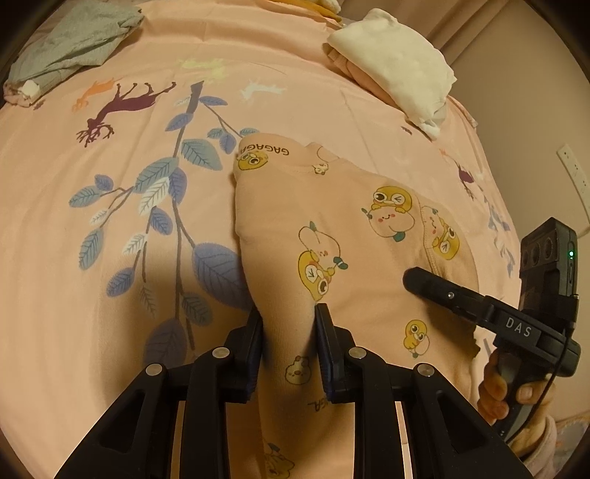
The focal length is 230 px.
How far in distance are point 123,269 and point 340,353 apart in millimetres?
112

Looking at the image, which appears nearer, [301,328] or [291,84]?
[301,328]

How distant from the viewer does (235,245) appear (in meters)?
0.124

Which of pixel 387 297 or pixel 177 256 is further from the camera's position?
pixel 387 297

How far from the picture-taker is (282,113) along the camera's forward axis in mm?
202

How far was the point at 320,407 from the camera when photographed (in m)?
0.088

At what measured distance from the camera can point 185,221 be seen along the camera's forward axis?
119mm

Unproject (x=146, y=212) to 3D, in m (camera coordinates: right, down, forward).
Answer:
(-0.086, -0.024, 0.112)

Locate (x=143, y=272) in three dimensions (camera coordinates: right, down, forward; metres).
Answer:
(-0.078, 0.010, 0.100)

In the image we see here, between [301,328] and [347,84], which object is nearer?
[301,328]

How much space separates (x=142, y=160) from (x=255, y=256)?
0.107 metres

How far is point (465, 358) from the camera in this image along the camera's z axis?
0.144 meters

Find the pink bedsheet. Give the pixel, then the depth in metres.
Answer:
[110,258], 0.095 metres

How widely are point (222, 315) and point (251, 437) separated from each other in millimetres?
67

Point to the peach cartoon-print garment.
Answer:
(332, 221)

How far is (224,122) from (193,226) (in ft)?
0.341

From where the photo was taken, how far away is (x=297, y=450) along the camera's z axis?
0.257 feet

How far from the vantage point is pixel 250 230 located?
0.390ft

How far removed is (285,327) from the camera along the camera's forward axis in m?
0.098
